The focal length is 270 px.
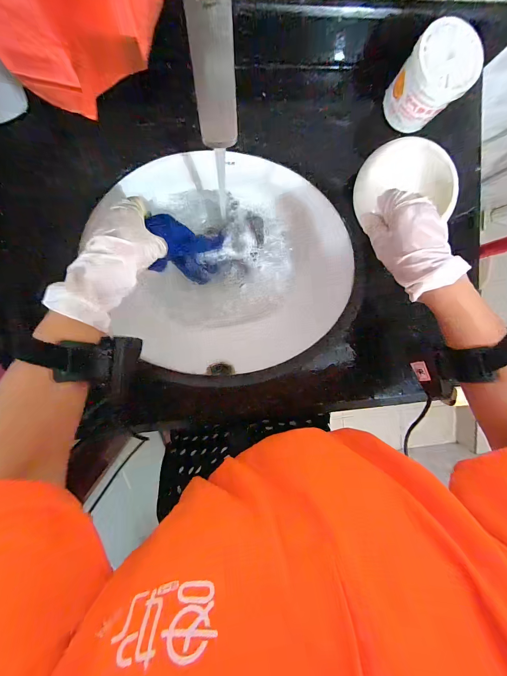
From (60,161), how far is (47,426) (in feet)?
1.194

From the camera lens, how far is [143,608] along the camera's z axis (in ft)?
0.516

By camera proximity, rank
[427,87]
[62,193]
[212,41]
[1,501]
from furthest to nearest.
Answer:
[62,193]
[427,87]
[212,41]
[1,501]

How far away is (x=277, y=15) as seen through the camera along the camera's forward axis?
30.8 centimetres

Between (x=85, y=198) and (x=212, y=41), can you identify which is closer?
(x=212, y=41)

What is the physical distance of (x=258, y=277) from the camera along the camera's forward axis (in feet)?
1.629

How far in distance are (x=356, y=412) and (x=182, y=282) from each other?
41.5cm

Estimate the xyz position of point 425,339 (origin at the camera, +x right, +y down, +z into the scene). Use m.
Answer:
(0.211, 0.002, 0.333)

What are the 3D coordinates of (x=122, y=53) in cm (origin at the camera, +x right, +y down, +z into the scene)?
(-7.6, -16.4, 15.6)

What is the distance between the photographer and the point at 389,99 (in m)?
0.362

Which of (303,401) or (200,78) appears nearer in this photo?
(200,78)

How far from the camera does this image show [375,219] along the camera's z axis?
339 mm

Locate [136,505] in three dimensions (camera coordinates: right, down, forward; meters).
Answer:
(-0.216, 0.311, 0.503)

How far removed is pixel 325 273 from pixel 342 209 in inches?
4.15

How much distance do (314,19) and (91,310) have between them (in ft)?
1.371

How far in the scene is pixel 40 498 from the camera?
0.690ft

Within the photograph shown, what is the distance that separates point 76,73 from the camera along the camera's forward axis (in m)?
0.158

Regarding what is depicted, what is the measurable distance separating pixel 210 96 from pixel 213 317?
314 millimetres

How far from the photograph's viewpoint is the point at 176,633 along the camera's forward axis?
0.462ft

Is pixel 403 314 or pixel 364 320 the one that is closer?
pixel 403 314

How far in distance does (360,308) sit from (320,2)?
1.182 feet

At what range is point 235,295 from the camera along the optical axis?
1.623 feet

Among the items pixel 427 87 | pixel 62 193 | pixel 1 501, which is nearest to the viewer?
pixel 1 501
